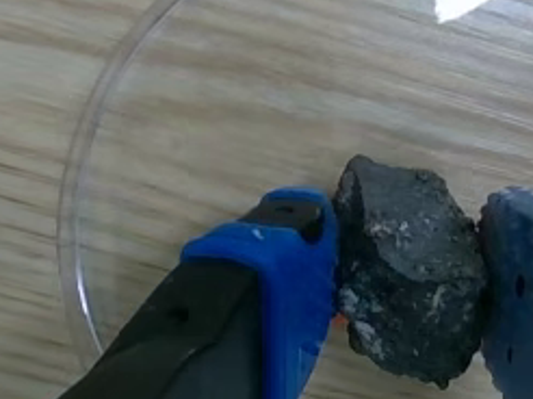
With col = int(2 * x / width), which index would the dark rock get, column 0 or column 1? column 1
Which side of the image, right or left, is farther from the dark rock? left
